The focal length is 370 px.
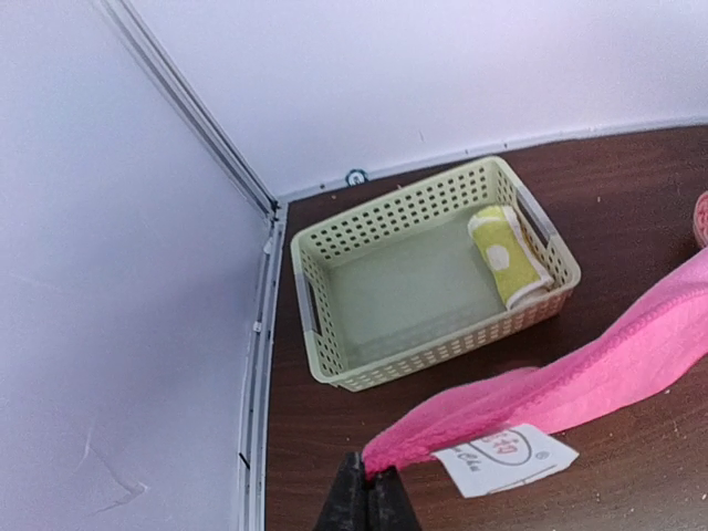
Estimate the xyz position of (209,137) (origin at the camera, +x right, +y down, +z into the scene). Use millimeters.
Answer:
(-248, -224, 538)

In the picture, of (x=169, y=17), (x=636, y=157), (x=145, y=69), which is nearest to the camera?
(x=169, y=17)

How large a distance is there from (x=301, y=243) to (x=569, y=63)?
486mm

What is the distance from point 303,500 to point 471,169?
460mm

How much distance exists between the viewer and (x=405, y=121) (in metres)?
0.56

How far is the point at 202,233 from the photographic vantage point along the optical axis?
0.51 metres

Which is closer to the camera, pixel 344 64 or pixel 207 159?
pixel 344 64

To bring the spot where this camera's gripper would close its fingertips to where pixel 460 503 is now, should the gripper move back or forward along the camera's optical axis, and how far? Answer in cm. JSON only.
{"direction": "forward", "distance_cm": 23.7}

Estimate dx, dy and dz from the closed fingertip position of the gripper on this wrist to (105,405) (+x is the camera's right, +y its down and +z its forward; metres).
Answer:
(-0.261, 0.077, 0.205)

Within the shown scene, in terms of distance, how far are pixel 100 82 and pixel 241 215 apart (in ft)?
1.10

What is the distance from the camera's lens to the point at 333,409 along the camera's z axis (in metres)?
0.43

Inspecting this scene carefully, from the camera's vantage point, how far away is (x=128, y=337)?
350 millimetres

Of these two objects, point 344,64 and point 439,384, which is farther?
point 344,64

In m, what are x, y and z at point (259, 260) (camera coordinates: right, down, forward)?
(-0.188, -0.029, 0.654)

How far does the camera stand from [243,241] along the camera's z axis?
616mm

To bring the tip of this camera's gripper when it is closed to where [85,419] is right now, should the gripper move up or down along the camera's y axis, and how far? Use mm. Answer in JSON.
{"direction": "down", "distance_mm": 84}

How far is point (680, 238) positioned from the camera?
0.38 metres

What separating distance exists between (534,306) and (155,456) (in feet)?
1.46

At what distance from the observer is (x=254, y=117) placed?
0.54m

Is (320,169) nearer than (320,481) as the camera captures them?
No

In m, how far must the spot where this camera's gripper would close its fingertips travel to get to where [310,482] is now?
0.36

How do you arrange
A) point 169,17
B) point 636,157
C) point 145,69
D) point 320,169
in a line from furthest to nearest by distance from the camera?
point 320,169 > point 636,157 > point 145,69 > point 169,17

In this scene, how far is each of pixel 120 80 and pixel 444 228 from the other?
19.32 inches

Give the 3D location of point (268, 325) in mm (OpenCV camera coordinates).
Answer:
(-143, 74, 545)

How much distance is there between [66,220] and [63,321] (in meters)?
0.10

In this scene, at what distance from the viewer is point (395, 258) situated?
51.2 centimetres

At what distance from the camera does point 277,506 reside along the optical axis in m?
0.39
